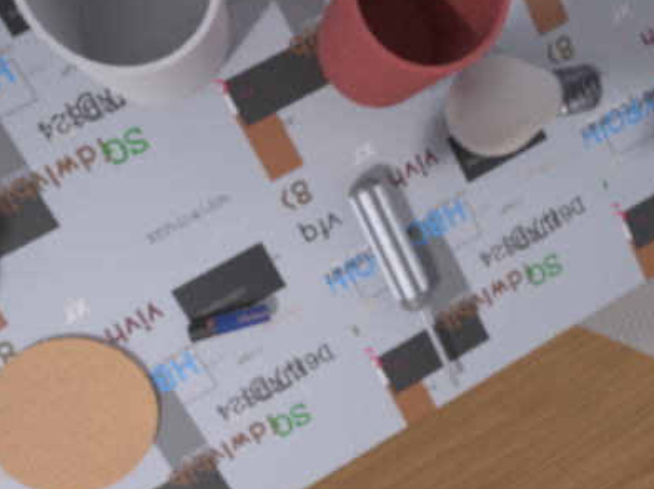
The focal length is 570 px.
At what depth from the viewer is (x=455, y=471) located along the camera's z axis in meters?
0.660

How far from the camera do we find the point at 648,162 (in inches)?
13.58

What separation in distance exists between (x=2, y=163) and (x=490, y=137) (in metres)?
0.246

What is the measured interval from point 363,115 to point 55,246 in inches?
6.98

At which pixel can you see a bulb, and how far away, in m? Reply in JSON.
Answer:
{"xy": [515, 102], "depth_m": 0.278}

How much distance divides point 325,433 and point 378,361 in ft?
0.171

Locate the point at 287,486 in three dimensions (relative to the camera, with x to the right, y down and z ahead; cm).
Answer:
(-2.3, 14.2, 33.5)

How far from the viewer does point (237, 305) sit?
321mm

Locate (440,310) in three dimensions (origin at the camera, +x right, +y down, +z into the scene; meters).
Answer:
(0.067, 0.039, 0.337)

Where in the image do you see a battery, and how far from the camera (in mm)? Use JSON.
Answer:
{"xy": [228, 323], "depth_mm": 311}

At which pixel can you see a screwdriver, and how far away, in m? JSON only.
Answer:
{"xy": [395, 253], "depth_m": 0.309}

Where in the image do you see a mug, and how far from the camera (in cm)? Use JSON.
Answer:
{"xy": [411, 15], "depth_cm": 31.4}

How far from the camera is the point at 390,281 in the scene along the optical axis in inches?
12.50

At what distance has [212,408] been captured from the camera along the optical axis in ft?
1.065

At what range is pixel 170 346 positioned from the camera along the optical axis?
0.318 meters

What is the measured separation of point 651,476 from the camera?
50.5 centimetres

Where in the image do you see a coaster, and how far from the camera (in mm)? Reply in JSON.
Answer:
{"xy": [70, 416], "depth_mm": 311}

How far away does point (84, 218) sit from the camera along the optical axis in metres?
0.307

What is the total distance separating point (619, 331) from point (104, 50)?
129.7 centimetres
